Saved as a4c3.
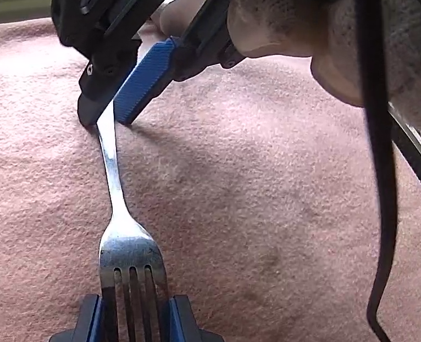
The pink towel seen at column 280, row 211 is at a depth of 169 mm.
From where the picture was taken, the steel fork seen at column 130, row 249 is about 122 mm away.
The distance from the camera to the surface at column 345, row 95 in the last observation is 93 mm.
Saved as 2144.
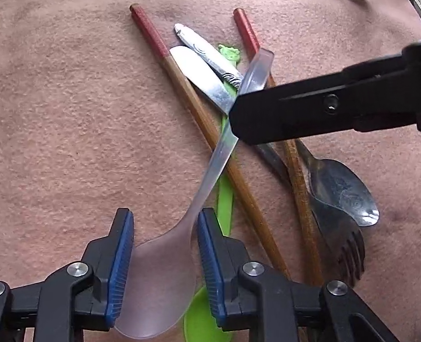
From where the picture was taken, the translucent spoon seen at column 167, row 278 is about 119 mm away.
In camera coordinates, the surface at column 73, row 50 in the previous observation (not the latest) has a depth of 212 mm.
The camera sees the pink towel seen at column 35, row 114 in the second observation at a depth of 124 mm.
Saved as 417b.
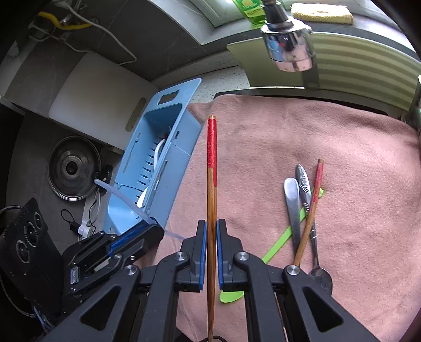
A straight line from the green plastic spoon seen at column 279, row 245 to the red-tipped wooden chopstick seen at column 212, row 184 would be 102 mm long.
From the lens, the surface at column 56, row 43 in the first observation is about 217 mm away.
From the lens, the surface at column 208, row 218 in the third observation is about 118 mm away.
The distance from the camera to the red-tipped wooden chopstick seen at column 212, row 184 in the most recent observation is 121 mm.
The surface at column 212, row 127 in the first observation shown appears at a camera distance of 196 mm.
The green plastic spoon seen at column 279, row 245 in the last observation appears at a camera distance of 153 mm.
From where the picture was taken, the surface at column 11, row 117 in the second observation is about 121 mm away.
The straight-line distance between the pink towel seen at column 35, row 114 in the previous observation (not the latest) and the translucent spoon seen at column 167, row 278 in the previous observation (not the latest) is 106 mm.
